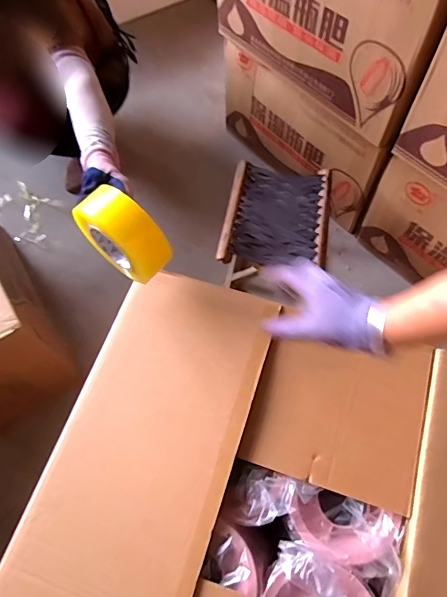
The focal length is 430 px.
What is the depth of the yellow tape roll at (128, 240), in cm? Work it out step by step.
Opposite edges: (88, 195), (158, 271)
Actual span ≈ 14.8 cm
Span in the image = sqrt((158 - 88)^2 + (271 - 195)^2) = 103 px
Distance = focal length * actual span / span in the image = 430 * 14.8 / 103 = 61.8 cm
